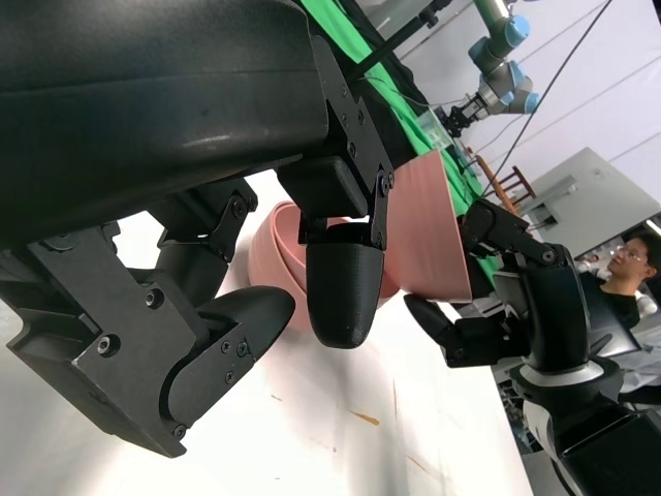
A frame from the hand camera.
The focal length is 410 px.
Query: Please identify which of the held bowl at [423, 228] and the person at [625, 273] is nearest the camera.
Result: Going with the held bowl.
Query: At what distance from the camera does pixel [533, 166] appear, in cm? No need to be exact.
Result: 235 centimetres from the camera.
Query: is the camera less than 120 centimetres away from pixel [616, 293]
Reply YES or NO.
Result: NO
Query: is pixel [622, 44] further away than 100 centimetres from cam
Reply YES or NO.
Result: YES
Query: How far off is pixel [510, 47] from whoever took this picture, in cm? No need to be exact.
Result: Depth: 122 centimetres.
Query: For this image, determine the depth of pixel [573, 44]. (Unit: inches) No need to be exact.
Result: 80 inches or so.
